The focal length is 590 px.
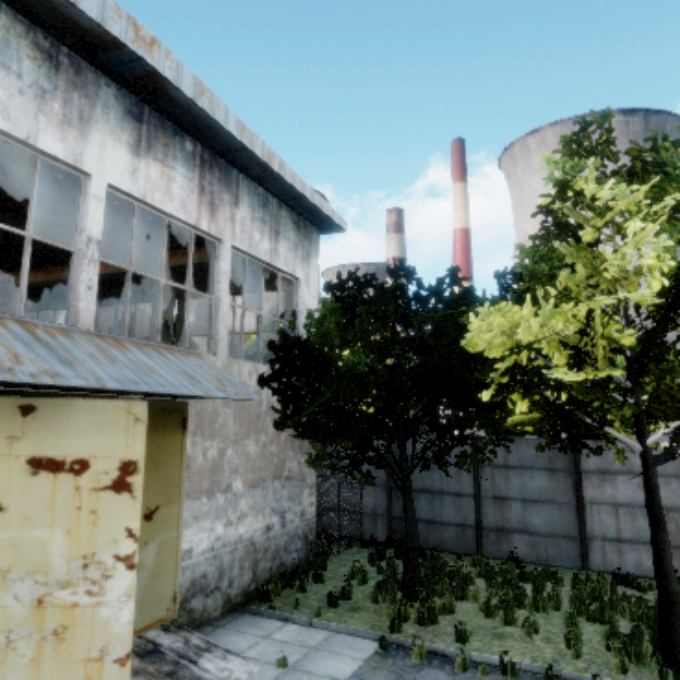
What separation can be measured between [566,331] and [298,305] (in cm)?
727

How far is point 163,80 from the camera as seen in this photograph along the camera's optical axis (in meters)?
10.1

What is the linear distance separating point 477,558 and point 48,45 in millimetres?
16942

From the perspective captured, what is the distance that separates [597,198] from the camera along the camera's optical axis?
12356mm

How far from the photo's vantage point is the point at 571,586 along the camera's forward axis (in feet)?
53.7

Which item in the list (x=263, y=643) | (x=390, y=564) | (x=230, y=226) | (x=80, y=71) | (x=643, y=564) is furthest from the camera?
(x=643, y=564)

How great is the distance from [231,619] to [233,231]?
8356 mm

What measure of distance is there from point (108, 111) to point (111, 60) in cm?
88

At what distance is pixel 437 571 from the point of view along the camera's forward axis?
653 inches

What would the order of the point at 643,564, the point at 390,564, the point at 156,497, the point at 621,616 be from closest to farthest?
1. the point at 156,497
2. the point at 621,616
3. the point at 390,564
4. the point at 643,564

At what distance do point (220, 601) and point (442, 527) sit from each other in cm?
964

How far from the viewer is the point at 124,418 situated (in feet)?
22.9

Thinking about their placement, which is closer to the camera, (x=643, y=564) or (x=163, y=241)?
(x=163, y=241)

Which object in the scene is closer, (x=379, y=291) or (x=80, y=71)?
(x=80, y=71)

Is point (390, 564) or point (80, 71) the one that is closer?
point (80, 71)

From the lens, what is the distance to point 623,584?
1738 cm

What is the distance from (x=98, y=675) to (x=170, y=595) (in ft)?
14.7

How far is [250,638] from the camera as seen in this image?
37.9 ft

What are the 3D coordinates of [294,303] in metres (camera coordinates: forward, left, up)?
(16.79, 1.40, 1.10)

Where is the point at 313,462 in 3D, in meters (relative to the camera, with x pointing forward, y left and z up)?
(13.56, 0.71, -2.69)

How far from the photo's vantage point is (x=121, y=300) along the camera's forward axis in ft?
67.2

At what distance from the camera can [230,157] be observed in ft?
43.7

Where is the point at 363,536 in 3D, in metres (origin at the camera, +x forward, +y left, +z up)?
(21.23, -0.60, -6.65)
